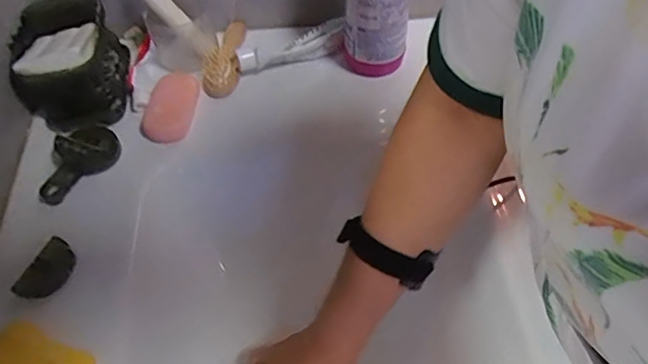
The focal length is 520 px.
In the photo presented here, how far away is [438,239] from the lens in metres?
0.407

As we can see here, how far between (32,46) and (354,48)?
341 mm

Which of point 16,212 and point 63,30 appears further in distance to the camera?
point 63,30

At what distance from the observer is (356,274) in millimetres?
424

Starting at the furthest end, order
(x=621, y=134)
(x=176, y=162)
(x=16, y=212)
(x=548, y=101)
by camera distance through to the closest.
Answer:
(x=176, y=162), (x=16, y=212), (x=548, y=101), (x=621, y=134)

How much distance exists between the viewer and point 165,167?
1.875ft

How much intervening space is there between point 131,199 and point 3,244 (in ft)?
0.366

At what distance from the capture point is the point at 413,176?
0.374 meters

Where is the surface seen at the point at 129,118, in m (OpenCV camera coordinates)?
(-0.211, -0.069, 0.600)

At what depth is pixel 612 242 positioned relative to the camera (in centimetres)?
19.1

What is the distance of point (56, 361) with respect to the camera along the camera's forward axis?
43.6 centimetres

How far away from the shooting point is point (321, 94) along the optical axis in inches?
25.10

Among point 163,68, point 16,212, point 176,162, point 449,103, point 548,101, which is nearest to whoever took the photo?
point 548,101

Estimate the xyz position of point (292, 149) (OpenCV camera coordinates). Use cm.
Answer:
(-3.5, -3.7, 60.7)

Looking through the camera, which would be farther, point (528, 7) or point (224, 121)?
point (224, 121)

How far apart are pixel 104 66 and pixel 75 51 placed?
7.5 centimetres

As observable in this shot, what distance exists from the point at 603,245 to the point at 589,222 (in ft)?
0.034

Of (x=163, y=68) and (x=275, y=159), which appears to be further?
(x=163, y=68)

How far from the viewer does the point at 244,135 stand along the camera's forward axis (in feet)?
1.988

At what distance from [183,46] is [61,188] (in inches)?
8.70

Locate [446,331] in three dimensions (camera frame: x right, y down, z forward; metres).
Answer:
(0.131, 0.160, 0.542)

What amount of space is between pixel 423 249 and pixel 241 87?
32.0 centimetres

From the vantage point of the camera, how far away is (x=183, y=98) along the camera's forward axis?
607 mm
